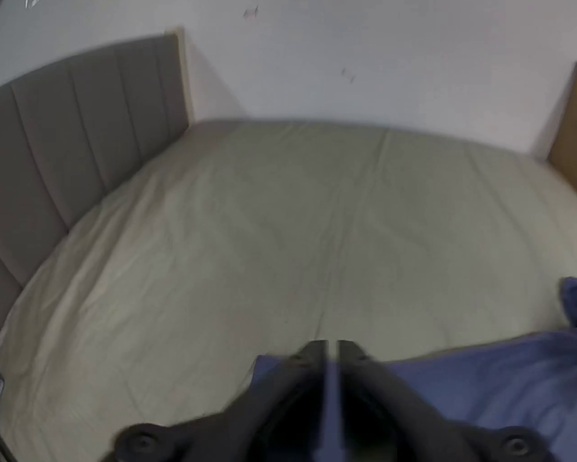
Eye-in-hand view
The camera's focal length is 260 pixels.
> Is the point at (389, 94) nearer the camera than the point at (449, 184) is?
nope
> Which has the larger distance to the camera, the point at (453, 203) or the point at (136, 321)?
the point at (453, 203)
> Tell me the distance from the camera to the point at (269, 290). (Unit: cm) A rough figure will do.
31 cm
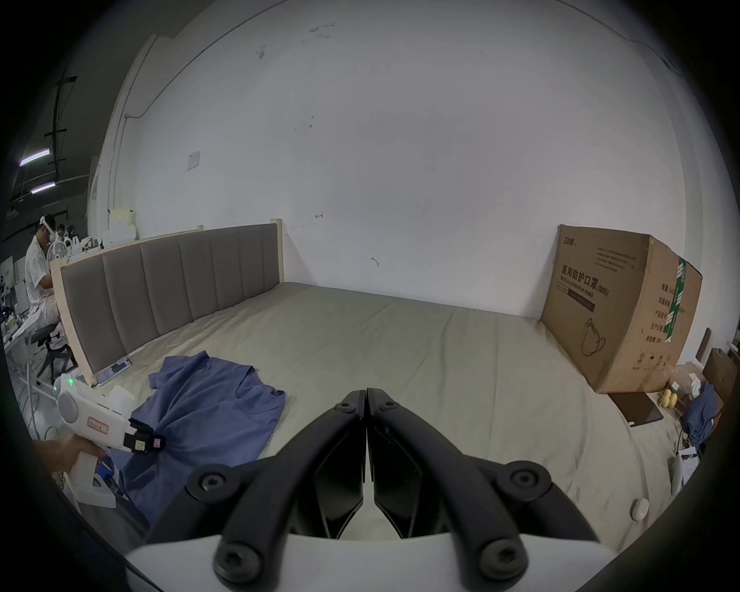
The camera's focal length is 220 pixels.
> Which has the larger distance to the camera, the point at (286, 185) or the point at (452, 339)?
the point at (286, 185)
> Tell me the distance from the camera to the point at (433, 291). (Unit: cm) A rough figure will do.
108 cm
